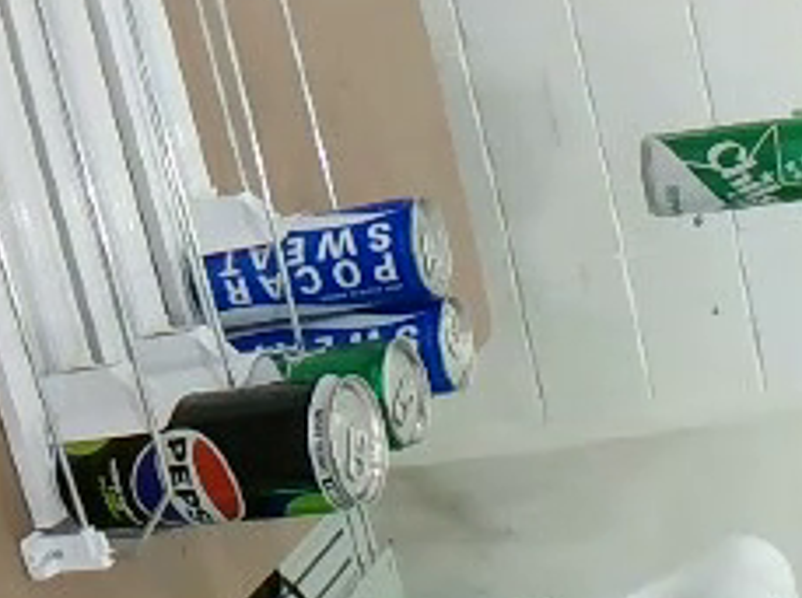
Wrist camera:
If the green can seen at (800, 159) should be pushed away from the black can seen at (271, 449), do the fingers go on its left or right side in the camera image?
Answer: left
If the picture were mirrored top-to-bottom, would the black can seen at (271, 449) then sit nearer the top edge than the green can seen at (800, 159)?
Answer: yes
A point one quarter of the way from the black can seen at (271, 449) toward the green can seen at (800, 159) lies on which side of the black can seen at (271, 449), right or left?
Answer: right
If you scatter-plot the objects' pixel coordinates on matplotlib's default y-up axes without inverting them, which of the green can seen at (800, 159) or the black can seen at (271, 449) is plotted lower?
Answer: the green can
